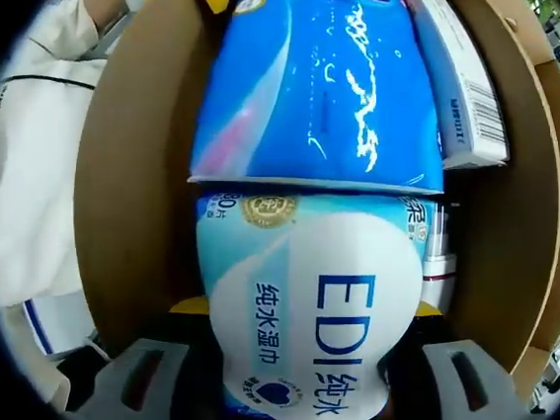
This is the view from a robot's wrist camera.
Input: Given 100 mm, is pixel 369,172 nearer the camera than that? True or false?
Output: true
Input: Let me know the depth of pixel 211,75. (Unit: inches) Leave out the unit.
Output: 2.6
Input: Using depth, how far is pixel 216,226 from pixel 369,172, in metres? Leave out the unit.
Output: 0.056
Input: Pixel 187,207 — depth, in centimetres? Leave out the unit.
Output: 9.5
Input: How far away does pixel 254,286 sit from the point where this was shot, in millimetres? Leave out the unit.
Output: 65
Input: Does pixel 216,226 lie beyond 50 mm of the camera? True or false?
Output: true
